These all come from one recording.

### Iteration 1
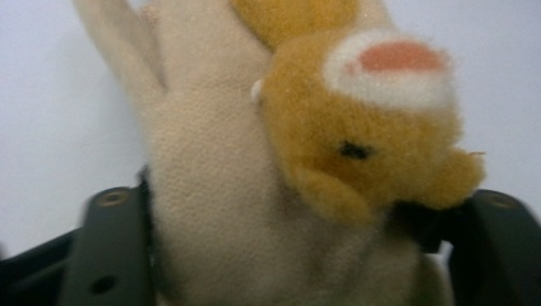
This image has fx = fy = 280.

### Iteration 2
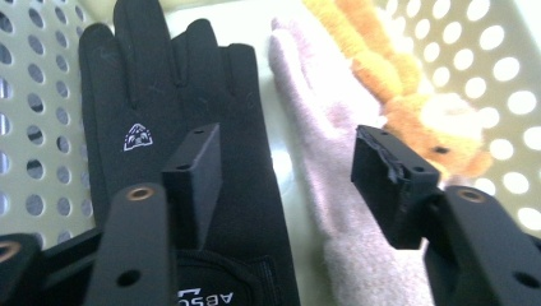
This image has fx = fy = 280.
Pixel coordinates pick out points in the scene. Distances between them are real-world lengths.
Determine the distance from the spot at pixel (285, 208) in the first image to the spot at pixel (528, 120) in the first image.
12.1 centimetres
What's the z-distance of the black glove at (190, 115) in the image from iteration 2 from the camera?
13.8 centimetres
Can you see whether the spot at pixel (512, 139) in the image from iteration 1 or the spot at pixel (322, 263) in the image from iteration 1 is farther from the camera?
the spot at pixel (512, 139) in the image from iteration 1
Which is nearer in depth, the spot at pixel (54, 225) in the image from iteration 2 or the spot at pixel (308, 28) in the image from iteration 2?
the spot at pixel (54, 225) in the image from iteration 2
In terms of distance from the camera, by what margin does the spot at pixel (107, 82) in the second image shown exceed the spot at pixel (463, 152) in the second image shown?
3.3 centimetres
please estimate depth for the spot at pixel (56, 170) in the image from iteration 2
12.8 centimetres
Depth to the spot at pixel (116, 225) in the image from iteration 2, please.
6.2 centimetres
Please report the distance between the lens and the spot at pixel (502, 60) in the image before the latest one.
13.0 centimetres
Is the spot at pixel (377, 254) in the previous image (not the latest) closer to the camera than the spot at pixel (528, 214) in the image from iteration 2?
yes
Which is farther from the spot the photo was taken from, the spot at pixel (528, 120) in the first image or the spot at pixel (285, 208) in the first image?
the spot at pixel (528, 120) in the first image
